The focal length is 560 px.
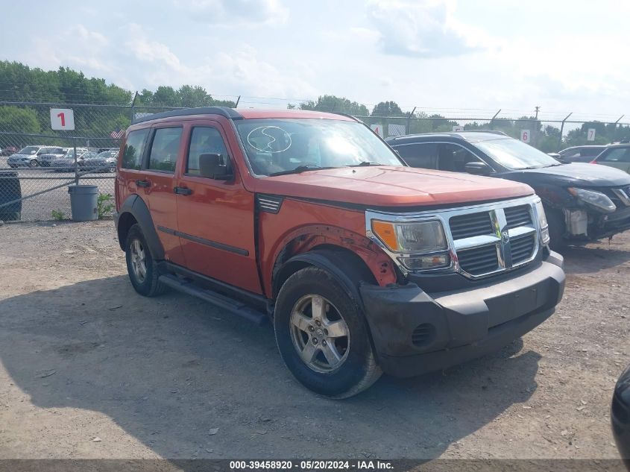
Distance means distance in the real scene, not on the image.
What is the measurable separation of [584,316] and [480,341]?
2426 millimetres

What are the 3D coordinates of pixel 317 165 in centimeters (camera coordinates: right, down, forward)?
(2, -59, 468)

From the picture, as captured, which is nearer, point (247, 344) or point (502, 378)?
point (502, 378)

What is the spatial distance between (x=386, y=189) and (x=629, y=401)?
6.07 feet

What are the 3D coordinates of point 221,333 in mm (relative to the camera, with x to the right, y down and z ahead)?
(-868, 910, 5215)

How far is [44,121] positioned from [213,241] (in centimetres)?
1182

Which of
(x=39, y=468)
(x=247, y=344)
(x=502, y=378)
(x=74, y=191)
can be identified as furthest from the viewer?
(x=74, y=191)

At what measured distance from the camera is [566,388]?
3904 millimetres

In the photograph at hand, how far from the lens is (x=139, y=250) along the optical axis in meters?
6.42

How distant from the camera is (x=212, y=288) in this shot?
5.14 m

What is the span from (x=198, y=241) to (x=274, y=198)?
1.24 meters

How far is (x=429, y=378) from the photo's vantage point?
4117 millimetres

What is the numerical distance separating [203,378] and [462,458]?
2023mm

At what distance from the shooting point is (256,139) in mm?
4727

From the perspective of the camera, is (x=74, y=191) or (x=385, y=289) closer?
(x=385, y=289)

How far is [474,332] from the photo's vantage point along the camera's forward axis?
11.0ft

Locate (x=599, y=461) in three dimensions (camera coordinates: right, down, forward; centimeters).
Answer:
(156, 123, 306)

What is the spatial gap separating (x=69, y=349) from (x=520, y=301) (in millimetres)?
3740

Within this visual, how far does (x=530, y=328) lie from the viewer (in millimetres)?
3916

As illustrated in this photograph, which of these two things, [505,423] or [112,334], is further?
[112,334]

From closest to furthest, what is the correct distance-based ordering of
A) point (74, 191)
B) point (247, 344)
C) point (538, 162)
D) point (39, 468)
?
point (39, 468) → point (247, 344) → point (538, 162) → point (74, 191)

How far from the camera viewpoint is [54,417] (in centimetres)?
370

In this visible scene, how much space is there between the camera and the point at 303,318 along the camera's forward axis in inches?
155
